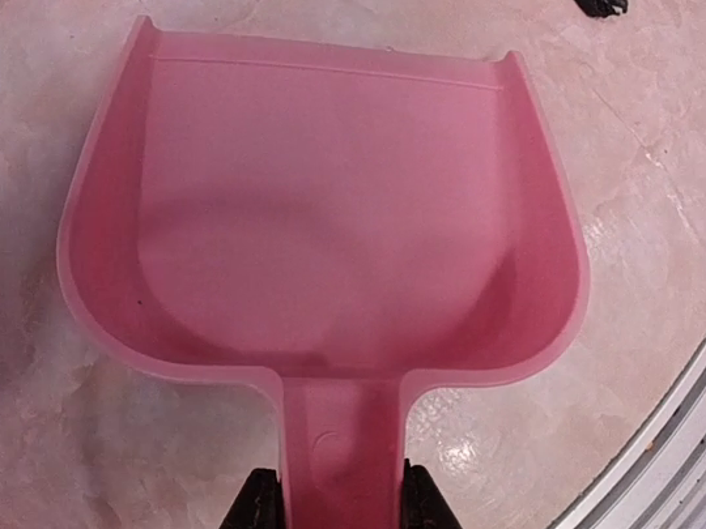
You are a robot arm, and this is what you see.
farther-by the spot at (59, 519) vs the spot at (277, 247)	28 mm
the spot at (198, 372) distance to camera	83 mm
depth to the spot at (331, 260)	134 mm
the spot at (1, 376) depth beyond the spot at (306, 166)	21 mm
